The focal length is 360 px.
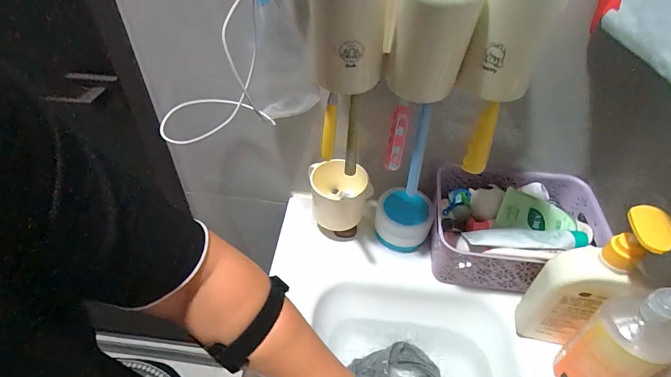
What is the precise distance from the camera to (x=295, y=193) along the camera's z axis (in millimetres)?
636

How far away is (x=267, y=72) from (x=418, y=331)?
1.452ft

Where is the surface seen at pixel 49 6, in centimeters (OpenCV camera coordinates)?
(-37.4, -23.8, 47.5)

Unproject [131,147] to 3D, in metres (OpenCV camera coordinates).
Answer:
(-0.340, -0.068, 0.601)

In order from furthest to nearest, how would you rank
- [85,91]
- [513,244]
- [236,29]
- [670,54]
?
1. [85,91]
2. [513,244]
3. [236,29]
4. [670,54]

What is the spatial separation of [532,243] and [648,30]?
0.264 m

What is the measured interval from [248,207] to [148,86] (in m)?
0.263

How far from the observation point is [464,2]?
10.14 inches

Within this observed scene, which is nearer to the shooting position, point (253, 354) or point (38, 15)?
point (253, 354)

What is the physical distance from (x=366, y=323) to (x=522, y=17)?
451mm

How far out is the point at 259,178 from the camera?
0.641m

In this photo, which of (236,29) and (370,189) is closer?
(236,29)

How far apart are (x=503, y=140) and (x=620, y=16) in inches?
12.05

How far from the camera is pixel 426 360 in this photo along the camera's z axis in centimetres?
52.7

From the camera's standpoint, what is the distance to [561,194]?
1.817 ft

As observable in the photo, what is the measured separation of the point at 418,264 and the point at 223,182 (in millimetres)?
376

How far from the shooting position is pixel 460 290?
533 millimetres

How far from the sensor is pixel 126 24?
47.0cm

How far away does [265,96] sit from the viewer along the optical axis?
1.546 ft

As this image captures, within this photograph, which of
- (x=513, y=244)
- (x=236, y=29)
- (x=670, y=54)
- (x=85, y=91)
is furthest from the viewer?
(x=85, y=91)

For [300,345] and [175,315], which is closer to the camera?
[175,315]

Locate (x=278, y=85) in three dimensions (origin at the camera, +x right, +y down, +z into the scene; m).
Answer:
(-0.075, -0.136, 0.476)

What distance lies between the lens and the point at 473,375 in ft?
1.711
